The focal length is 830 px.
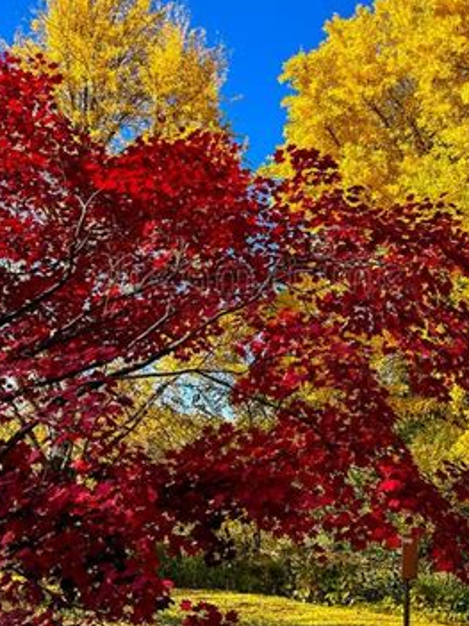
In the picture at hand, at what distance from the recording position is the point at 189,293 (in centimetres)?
420

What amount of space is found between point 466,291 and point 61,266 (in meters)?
4.54

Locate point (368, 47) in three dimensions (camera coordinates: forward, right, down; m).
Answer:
(11.62, 1.91, -3.80)

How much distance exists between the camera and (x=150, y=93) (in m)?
12.5

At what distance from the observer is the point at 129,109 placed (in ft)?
41.2

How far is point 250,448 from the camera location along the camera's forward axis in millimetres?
3962

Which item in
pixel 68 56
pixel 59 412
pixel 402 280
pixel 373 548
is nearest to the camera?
pixel 59 412

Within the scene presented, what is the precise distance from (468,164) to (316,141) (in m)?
3.42

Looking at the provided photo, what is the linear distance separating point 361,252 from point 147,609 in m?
2.08

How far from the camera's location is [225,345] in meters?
7.41

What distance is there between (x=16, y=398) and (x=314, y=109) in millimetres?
9535

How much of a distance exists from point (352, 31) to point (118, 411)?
971cm

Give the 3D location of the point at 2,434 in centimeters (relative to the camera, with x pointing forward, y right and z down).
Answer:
(1026, -281, 146)

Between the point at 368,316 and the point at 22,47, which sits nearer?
the point at 368,316

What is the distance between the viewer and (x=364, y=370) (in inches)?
173

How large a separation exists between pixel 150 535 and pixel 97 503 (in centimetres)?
24

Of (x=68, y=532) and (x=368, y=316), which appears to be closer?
(x=68, y=532)

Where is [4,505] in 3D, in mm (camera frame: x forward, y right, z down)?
(3108, -841, 702)

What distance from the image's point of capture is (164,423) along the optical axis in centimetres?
1209

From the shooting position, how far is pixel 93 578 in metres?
3.43

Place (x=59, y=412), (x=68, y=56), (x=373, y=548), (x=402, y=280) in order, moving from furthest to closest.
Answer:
(x=373, y=548), (x=68, y=56), (x=402, y=280), (x=59, y=412)

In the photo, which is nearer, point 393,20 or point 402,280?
point 402,280

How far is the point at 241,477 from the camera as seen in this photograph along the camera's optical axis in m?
3.63
